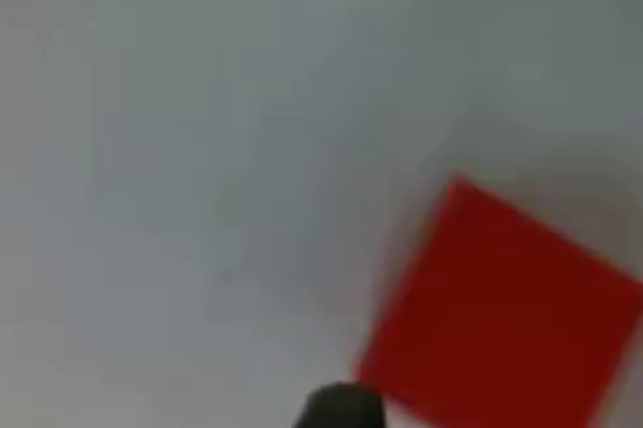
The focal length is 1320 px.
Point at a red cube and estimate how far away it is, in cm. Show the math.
Position in the image: (507, 329)
Edges: (400, 282), (605, 391)
Size in pixels = √((605 − 400)² + (391 − 282)²) = 232 px
Physical size ≈ 4.8 cm
Distance from the camera = focal length × physical size ÷ size in pixels = 1320 × 4.8 ÷ 232 = 27.3 cm
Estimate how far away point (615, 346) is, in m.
0.276
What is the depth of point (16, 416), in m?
0.325
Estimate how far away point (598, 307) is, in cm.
27.7
